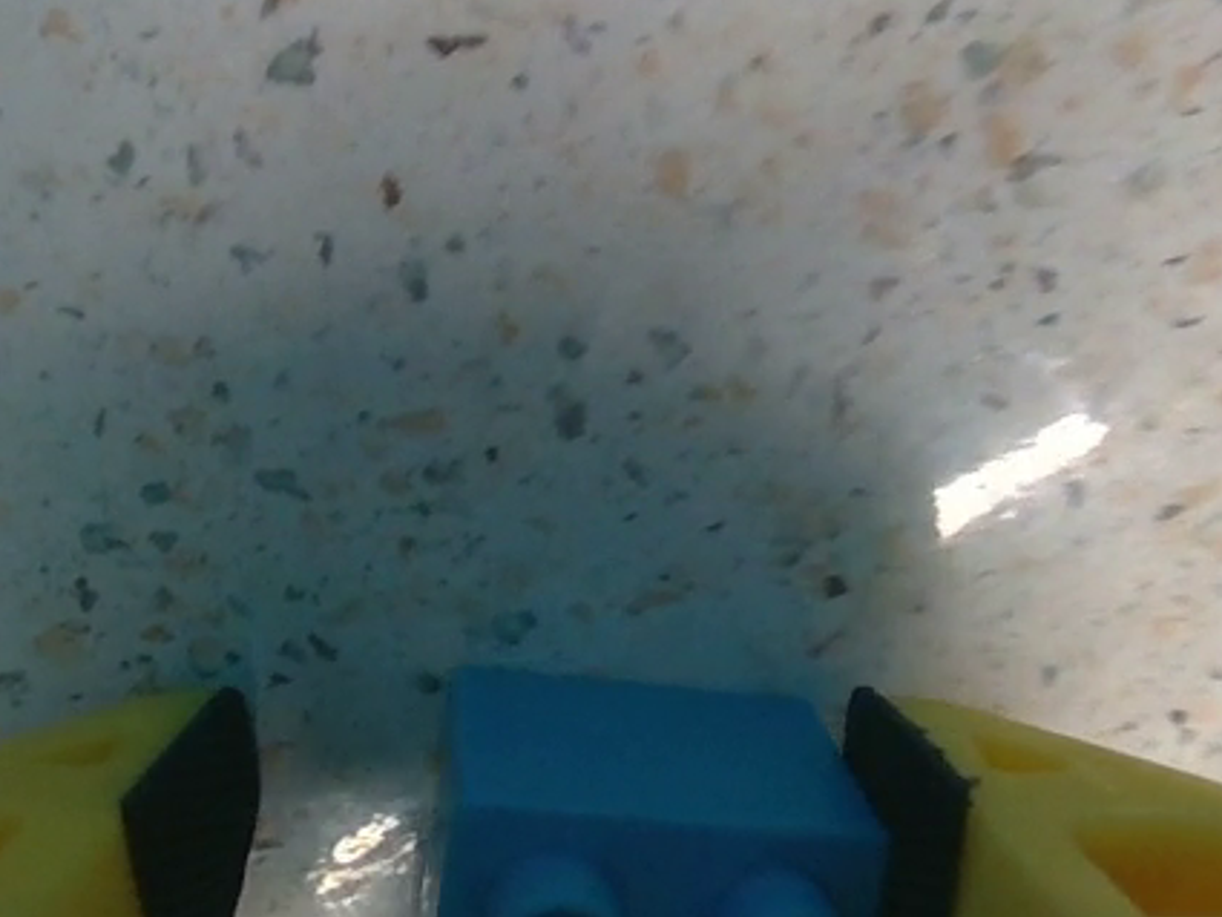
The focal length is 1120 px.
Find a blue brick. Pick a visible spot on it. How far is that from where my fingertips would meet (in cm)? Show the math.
Where the fingertips would meet: at (547, 751), depth ≈ 9.3 cm
Blue brick: at (648, 832), depth ≈ 7.8 cm
Forward = object depth - fingertip depth = 7.8 - 9.3 = -1.5 cm
Right of the fingertips ≈ 0.7 cm
Down from the fingertips ≈ 0.0 cm
Total distance = sqrt(forward^2 + right^2 + down^2) = sqrt((-1.5)^2 + 0.7^2 + 0.0^2) = 1.7 cm
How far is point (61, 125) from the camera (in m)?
0.083
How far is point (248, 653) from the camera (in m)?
0.092
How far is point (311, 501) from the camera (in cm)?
9.0
